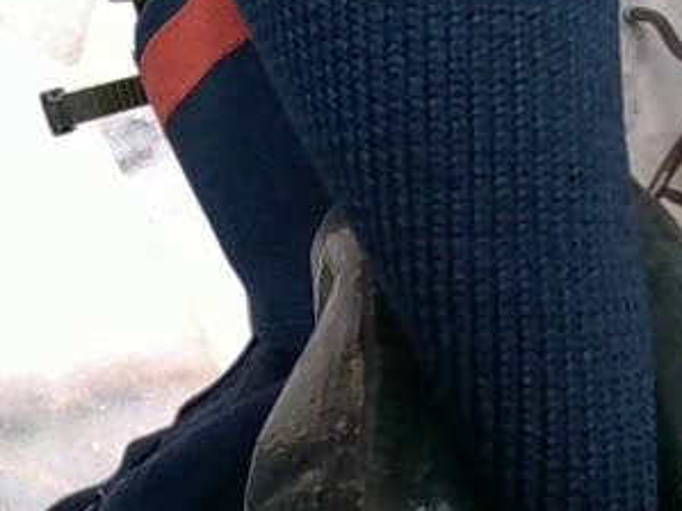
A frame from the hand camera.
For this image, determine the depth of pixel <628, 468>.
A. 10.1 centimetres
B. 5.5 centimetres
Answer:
B
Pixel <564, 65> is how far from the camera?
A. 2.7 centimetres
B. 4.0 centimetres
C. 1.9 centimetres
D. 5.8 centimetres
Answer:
D
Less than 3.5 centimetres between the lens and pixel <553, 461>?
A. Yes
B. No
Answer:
B
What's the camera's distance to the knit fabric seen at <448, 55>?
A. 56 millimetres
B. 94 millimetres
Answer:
A
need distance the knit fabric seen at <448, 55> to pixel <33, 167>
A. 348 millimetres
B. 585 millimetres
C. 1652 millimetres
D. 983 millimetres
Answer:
D
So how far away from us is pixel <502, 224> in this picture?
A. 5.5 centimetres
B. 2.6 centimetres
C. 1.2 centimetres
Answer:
A
